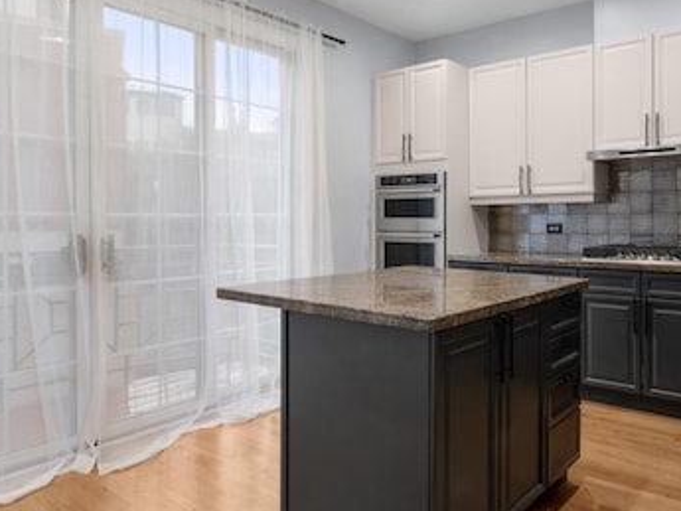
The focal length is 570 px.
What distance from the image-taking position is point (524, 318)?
6.62 ft

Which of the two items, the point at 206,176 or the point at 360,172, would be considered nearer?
the point at 206,176

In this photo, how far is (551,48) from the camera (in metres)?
4.23

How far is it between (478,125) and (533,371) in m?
2.70

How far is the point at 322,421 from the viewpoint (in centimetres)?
189

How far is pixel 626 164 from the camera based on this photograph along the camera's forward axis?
12.8ft

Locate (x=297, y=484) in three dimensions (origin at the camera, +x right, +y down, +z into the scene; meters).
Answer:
(-0.14, 0.77, 1.99)

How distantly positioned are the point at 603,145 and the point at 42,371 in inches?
137

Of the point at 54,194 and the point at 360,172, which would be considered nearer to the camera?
the point at 54,194

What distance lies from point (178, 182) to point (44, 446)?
1.43m

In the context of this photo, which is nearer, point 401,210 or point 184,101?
point 184,101

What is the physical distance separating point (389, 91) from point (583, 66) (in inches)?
59.2

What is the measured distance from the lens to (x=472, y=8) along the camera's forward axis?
4258mm

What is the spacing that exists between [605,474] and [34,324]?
268 centimetres

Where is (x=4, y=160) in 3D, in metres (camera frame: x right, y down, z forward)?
(-1.42, -0.41, 2.62)

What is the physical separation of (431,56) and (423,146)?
120 centimetres

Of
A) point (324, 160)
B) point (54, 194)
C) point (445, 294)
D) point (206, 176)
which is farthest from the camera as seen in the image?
point (324, 160)

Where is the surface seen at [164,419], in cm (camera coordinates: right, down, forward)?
(-94, 89, 326)

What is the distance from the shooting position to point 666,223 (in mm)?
3712

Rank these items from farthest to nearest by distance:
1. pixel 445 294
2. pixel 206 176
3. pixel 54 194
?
pixel 206 176
pixel 54 194
pixel 445 294

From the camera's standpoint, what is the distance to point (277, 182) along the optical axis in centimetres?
379

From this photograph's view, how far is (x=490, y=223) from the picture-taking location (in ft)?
15.3

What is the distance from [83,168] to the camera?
113 inches
